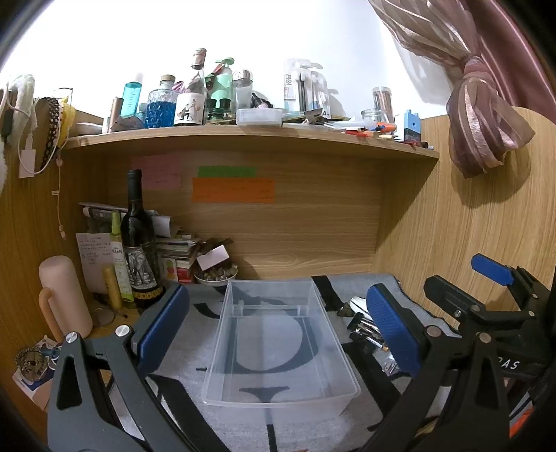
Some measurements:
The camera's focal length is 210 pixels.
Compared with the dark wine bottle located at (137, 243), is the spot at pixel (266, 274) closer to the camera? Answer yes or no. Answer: no
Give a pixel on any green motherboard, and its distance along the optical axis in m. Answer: I don't see any green motherboard in this image.
